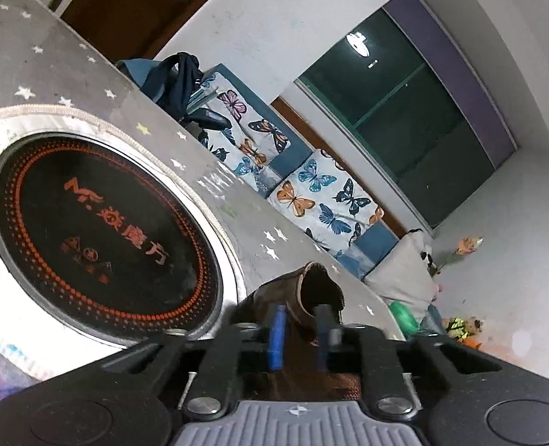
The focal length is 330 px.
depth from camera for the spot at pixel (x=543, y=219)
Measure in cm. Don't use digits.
one hundred ninety-four centimetres
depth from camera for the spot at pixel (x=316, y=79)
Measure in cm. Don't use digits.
two hundred forty-three centimetres
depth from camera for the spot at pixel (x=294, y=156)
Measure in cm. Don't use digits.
one hundred ninety-two centimetres
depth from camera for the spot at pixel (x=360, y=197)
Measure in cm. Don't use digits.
one hundred ninety-four centimetres
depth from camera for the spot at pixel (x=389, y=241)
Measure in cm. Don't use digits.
two hundred sixteen centimetres
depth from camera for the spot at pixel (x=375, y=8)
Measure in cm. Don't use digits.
one hundred sixty-five centimetres
